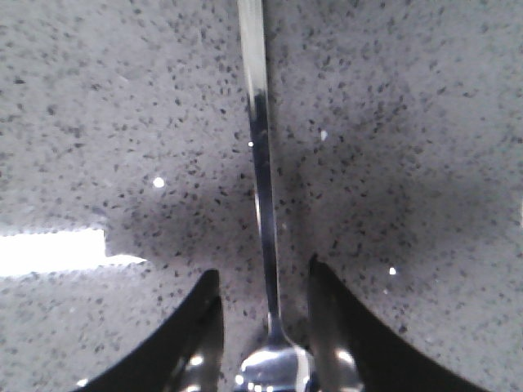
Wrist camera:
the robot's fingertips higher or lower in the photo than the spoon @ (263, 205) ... lower
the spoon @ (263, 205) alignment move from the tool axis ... left: 0 centimetres, then up: 1 centimetre
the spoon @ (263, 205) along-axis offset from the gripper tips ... 4 centimetres
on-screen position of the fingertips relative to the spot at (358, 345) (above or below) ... above
